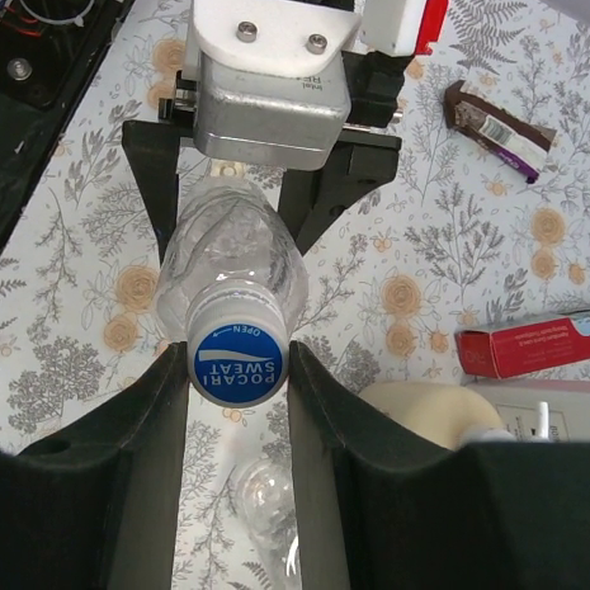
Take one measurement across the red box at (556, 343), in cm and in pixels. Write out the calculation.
Real size ≈ 4.4 cm
Opposite edges: (551, 314), (560, 364)
Apparent size = √((560 − 551)² + (364 − 314)²) = 51 px
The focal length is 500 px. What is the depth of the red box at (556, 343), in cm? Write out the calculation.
Depth = focal length × real size / apparent size = 500 × 4.4 / 51 = 43.1 cm
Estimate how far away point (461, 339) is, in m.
0.46
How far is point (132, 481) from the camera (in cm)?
6.4
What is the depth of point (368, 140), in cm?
19.8
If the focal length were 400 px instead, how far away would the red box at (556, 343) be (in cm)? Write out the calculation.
Depth = focal length × real size / apparent size = 400 × 4.4 / 51 = 34.5 cm
